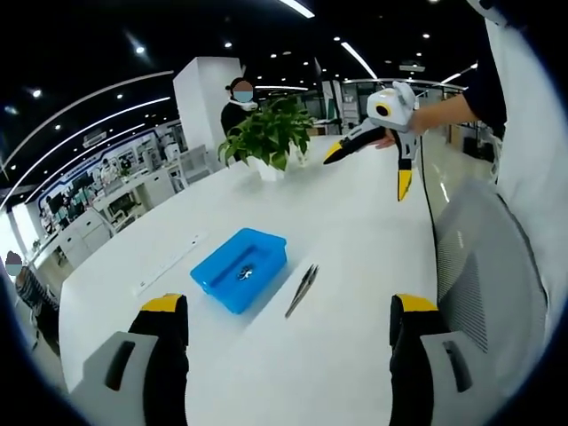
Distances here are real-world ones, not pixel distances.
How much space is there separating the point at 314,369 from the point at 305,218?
1.235 ft

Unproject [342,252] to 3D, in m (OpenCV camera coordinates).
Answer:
(0.112, 0.080, 0.367)

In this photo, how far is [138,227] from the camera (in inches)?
26.22

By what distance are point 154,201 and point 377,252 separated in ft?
8.62

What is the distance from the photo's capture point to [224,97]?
2779 millimetres

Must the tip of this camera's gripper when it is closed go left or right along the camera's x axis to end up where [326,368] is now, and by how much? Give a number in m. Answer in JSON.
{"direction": "right", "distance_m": 0.047}

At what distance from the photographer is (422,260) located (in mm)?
289

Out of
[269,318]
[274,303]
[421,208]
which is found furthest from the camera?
[421,208]

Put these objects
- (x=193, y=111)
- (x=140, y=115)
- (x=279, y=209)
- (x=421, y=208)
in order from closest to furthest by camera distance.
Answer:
1. (x=421, y=208)
2. (x=279, y=209)
3. (x=193, y=111)
4. (x=140, y=115)

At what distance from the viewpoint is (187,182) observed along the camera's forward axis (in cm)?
226.8

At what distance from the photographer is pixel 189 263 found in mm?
413

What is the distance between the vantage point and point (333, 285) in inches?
11.87

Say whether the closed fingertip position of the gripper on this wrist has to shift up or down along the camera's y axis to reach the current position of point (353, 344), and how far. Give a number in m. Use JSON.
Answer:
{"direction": "down", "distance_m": 0.122}

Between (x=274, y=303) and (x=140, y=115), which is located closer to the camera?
(x=274, y=303)

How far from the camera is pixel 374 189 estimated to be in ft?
1.90

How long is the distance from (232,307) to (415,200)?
55.6cm

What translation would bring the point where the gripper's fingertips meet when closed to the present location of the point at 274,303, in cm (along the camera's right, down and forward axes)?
(-2.5, 9.3, 17.5)

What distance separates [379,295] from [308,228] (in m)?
0.24

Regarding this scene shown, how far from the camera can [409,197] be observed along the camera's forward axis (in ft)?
1.62

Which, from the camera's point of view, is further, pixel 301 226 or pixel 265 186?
pixel 265 186

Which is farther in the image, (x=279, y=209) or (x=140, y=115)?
(x=140, y=115)

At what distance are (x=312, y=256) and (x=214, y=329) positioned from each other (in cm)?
23.9

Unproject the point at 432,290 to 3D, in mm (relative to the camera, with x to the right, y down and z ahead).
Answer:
(247, 132, 228)

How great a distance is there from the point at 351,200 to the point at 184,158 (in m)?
2.33

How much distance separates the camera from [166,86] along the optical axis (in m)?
2.93

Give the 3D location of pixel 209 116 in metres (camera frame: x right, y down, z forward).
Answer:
(-1.302, -1.620, 2.651)

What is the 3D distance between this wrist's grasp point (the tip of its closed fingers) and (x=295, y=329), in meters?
0.17
